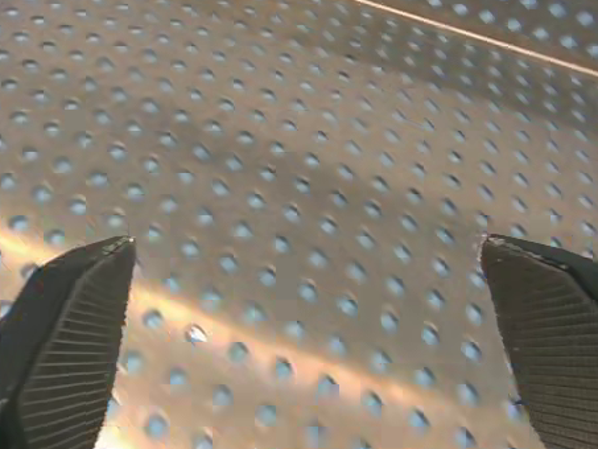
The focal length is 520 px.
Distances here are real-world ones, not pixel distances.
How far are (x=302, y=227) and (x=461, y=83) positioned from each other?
151 millimetres

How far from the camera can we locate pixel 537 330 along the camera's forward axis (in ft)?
0.29

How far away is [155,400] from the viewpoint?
0.19 m

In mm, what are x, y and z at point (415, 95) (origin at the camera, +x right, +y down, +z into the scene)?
(67, -75, 308)

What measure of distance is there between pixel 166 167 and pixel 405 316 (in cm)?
12.8

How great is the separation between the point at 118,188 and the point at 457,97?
0.20 meters

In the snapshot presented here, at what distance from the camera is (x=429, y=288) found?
0.787 ft

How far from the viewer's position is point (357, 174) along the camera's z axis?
0.27 meters

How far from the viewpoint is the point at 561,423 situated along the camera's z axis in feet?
0.27

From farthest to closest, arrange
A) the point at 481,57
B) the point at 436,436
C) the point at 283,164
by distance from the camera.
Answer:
1. the point at 481,57
2. the point at 283,164
3. the point at 436,436

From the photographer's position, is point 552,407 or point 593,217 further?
point 593,217

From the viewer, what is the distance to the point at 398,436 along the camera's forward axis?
0.20 metres

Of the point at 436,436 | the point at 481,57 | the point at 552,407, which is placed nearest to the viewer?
the point at 552,407

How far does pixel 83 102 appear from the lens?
0.829ft

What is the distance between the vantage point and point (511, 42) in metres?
0.34

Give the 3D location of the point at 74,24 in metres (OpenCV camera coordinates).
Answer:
(-0.128, -0.114, 0.280)

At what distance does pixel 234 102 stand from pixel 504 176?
15.0 cm

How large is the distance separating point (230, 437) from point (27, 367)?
0.460 feet

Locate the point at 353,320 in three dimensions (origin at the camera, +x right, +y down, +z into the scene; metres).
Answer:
(0.022, 0.040, 0.223)

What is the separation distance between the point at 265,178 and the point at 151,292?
80 mm

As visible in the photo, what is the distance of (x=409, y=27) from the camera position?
33.9 centimetres

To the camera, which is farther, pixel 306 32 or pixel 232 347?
pixel 306 32

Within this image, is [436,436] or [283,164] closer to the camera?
[436,436]
